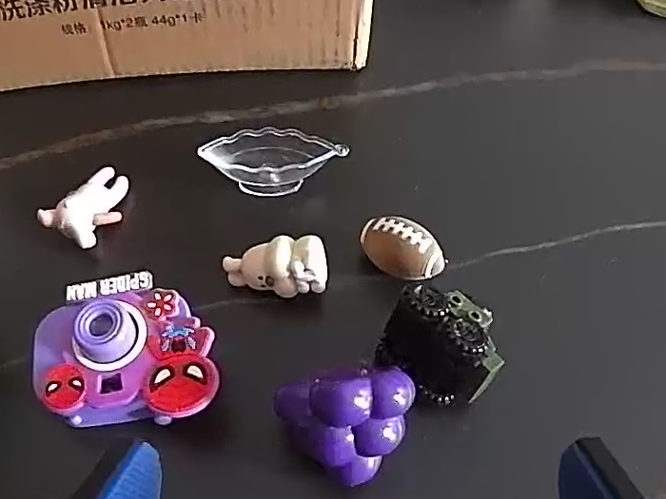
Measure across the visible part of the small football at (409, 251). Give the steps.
Actual span ≈ 3.2 cm
Edge pixels: (362, 228), (442, 268)
Span in pixels = √((442 - 362)² + (268 - 228)²) = 89 px
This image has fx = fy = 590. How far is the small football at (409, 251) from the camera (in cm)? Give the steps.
Distance from the camera = focal length · actual span / span in pixels = 590 · 3.2 / 89 = 21.2 cm
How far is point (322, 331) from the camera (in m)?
0.20
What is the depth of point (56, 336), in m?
0.17
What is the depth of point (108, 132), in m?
0.26
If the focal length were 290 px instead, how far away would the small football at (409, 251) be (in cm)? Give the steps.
Distance from the camera = focal length · actual span / span in pixels = 290 · 3.2 / 89 = 10.4 cm
